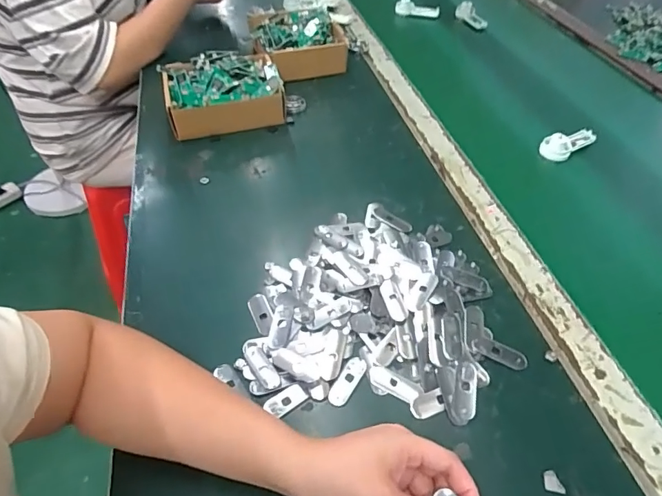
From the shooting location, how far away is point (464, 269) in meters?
0.499

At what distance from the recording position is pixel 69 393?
0.345m

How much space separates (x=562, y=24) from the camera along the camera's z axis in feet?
3.127

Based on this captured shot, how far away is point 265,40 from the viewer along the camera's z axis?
770mm

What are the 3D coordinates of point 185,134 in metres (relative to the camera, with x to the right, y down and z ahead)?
(-0.205, -0.160, 0.651)

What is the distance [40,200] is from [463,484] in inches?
62.98

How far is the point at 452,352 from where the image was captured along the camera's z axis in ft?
1.401

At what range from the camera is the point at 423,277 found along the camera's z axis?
0.473m

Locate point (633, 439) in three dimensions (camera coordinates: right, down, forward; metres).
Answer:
(0.246, 0.157, 0.375)

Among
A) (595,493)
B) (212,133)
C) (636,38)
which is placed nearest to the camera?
(595,493)

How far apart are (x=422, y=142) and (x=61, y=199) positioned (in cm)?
131.6

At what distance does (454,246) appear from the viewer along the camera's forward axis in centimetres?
52.6

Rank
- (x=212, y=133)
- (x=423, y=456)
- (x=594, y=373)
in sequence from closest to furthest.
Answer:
(x=423, y=456) → (x=594, y=373) → (x=212, y=133)

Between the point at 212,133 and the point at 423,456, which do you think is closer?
the point at 423,456

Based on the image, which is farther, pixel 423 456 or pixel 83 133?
pixel 83 133

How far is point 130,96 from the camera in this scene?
0.901 m

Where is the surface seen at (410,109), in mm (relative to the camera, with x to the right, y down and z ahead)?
(123, -215, 714)

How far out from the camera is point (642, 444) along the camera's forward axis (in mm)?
373

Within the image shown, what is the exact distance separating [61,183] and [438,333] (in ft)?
4.876

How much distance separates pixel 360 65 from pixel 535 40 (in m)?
0.421

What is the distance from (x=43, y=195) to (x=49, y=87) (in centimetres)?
78.5

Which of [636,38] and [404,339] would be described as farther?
[636,38]

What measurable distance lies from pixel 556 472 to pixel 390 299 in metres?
0.197
